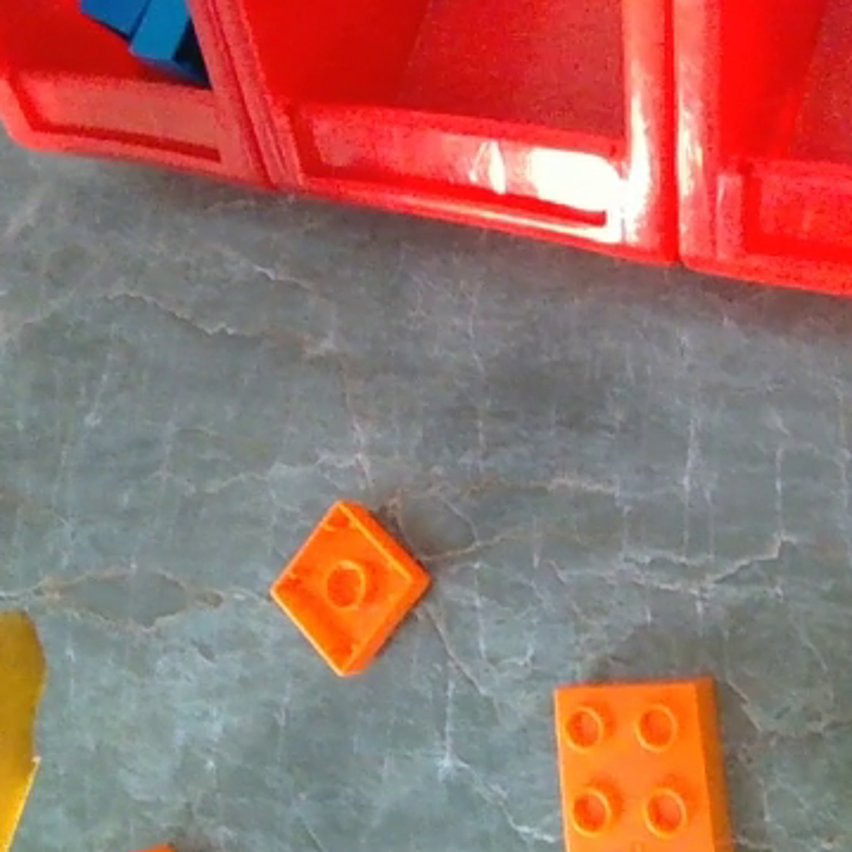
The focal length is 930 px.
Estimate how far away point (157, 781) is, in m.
0.262
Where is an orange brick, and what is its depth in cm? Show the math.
Location: (347, 589)
Endpoints: (309, 638), (387, 537)
Size in the image = sqrt((387 - 309)**2 + (638 - 537)**2) = 128 px
True size ~ 3.4 cm
Depth = focal length * true size / size in the image = 930 * 3.4 / 128 = 24.7 cm
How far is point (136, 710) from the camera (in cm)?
27.2
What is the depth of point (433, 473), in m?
0.253
